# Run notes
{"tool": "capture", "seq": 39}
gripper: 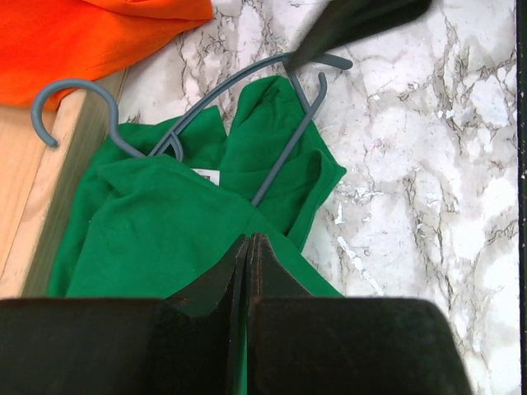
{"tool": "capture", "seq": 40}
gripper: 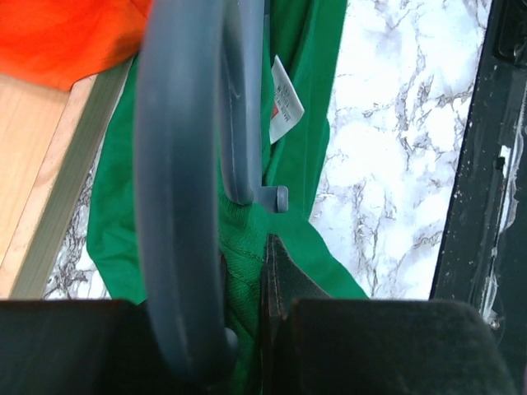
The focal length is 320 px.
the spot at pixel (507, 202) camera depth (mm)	385
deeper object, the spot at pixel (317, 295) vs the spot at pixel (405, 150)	spot at pixel (405, 150)
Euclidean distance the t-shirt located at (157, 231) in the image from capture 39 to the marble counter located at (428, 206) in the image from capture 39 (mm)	244
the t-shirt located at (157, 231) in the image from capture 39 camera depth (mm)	224
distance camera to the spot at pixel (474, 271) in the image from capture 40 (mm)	374
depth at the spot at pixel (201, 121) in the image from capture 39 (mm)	271
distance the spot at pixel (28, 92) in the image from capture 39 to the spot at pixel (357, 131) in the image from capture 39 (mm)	283
